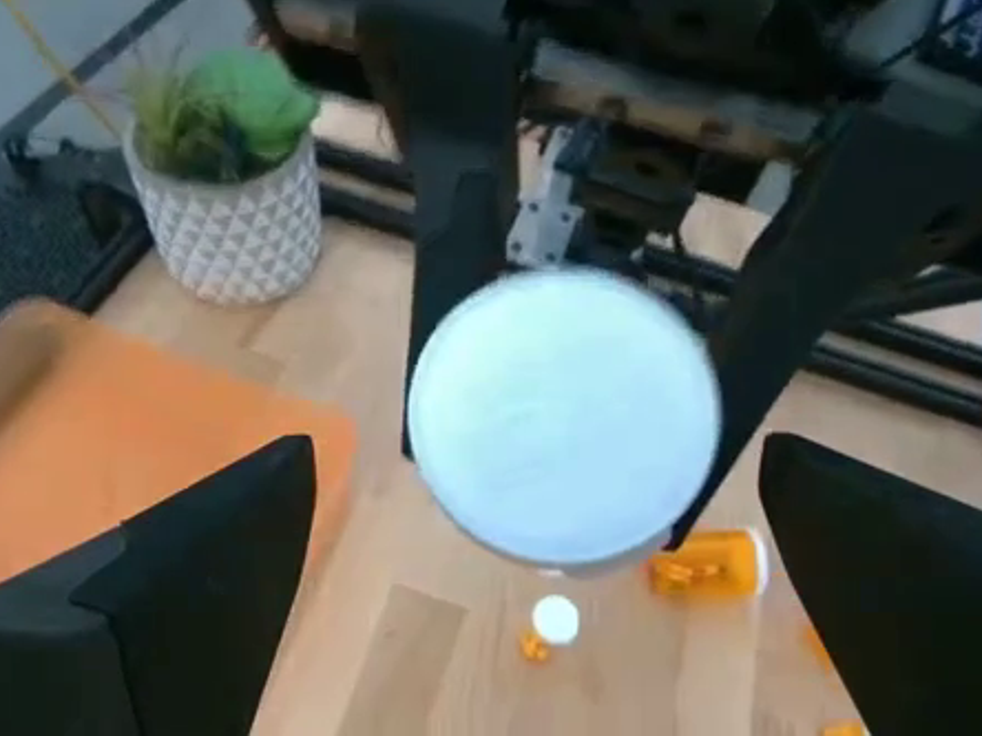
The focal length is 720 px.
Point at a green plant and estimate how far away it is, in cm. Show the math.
Pixel: (228, 109)
Edges: (136, 130), (318, 104)
Size in the image = √((318 − 136)² + (130 − 104)²) = 184 px
True size ≈ 12.2 cm
Depth = focal length × true size / size in the image = 720 × 12.2 / 184 = 47.7 cm
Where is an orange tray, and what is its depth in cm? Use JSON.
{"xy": [69, 425], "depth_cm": 49.6}
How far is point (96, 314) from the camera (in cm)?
55.2
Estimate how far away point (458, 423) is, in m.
0.104
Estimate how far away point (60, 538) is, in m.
0.453
